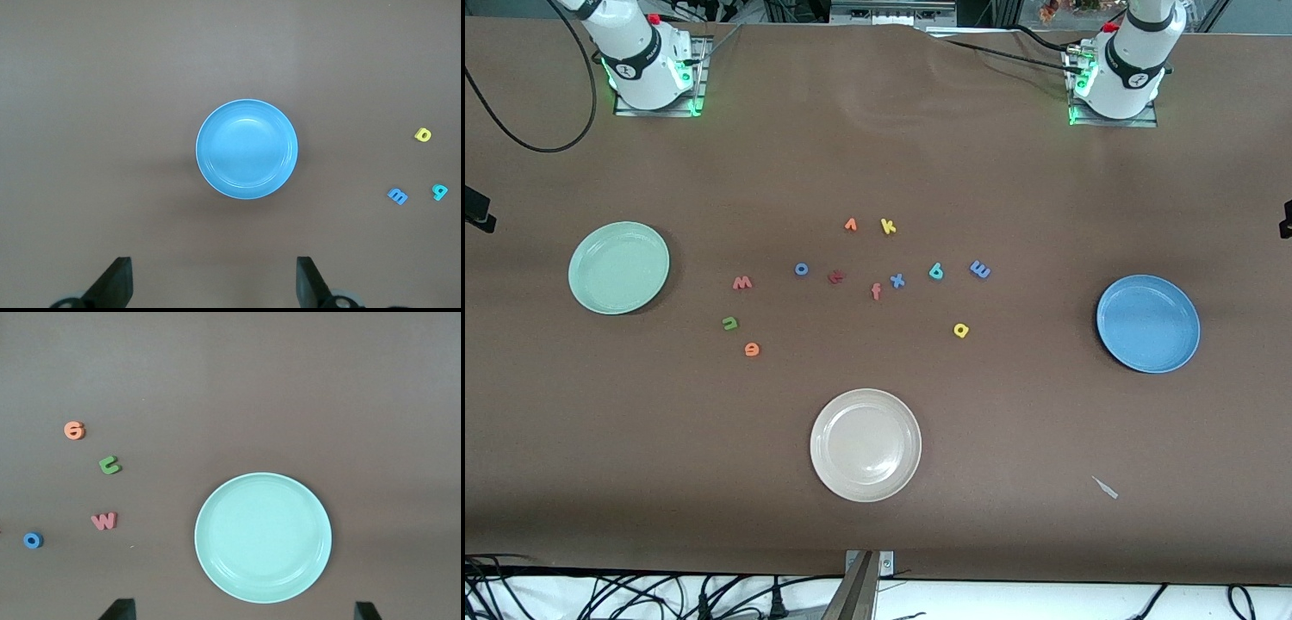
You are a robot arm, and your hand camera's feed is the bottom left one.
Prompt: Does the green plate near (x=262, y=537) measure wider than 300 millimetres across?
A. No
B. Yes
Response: A

